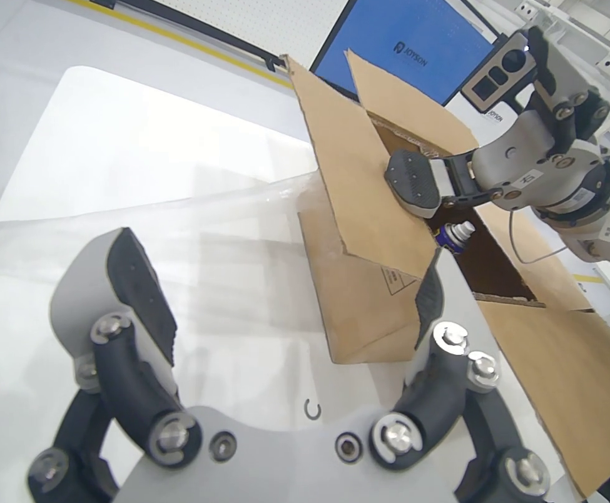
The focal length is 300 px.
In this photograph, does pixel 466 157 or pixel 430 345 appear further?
pixel 466 157

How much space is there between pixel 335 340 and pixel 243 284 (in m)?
0.115

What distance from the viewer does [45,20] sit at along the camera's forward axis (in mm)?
1252

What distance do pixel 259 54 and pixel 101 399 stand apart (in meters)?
2.561

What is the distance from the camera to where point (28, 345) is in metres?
0.192

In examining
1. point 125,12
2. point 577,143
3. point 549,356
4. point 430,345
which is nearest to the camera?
point 430,345

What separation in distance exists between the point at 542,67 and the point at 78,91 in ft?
1.514

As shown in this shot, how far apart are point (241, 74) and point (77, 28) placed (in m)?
0.963

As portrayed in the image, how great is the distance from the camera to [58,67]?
1.152 metres

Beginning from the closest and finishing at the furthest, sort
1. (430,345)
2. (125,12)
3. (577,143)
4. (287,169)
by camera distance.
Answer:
(430,345), (577,143), (287,169), (125,12)

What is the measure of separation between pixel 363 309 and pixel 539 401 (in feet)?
0.492

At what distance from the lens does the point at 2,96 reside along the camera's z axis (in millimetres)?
936

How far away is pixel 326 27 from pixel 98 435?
259.7 cm

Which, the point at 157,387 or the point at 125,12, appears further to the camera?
the point at 125,12

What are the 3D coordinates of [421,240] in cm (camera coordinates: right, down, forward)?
(8.2, -0.8, 21.5)

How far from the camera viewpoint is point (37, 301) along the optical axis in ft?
0.682

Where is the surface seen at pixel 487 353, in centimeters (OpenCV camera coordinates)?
(5.2, 2.9, 8.9)

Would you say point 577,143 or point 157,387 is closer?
point 157,387

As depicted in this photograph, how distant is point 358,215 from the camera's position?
18.3 cm

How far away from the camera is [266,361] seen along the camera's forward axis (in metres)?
0.288

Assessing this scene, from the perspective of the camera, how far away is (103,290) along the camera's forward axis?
7.4cm

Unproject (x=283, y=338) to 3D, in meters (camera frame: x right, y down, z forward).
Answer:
(-0.022, 0.089, 0.311)

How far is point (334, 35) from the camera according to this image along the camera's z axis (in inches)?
83.34
